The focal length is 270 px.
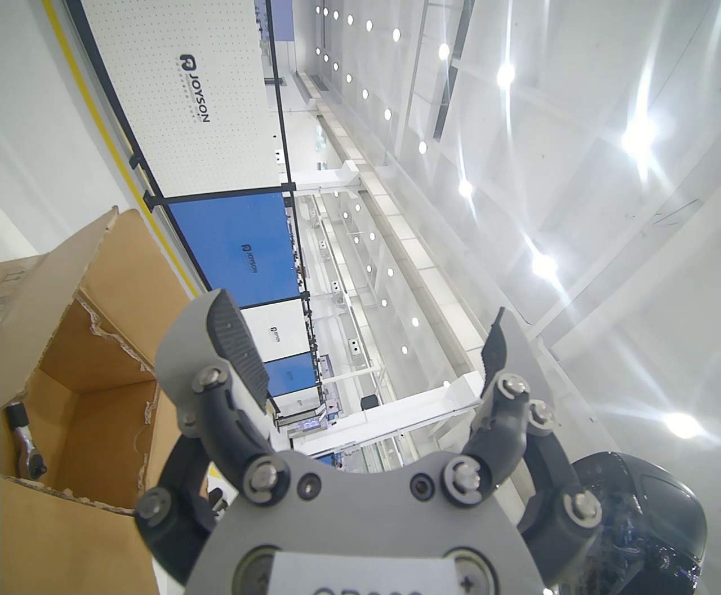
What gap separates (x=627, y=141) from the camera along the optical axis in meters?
3.193

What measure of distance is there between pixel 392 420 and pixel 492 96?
283.55 inches

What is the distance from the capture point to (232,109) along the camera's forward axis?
1.820 m

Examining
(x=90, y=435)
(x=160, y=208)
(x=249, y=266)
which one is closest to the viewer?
(x=90, y=435)

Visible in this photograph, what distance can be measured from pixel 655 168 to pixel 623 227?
0.838m

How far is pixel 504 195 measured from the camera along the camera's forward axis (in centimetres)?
527.1

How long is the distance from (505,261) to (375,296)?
4263 millimetres

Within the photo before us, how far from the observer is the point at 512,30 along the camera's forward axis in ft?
13.327

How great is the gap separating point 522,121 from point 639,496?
5830 mm

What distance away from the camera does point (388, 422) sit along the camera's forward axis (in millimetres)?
6547

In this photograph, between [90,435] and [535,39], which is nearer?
[90,435]

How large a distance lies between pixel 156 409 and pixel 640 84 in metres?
5.186

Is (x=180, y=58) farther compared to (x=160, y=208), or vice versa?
(x=160, y=208)

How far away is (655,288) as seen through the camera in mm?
3386

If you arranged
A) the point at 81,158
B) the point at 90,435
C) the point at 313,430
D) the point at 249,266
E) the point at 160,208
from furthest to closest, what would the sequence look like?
the point at 313,430, the point at 249,266, the point at 160,208, the point at 81,158, the point at 90,435

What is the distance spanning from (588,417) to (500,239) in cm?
374.4

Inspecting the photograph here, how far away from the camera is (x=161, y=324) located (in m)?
0.459

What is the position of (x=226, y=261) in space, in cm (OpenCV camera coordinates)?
(-145.2, -36.4, 271.1)

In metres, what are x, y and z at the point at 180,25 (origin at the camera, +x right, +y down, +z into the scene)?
(-1.108, -1.598, 1.426)

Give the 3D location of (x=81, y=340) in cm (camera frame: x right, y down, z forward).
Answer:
(-43.4, 6.5, 38.1)

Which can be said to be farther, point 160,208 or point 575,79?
point 575,79

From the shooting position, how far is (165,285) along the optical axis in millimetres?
441

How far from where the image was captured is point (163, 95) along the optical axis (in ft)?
5.406
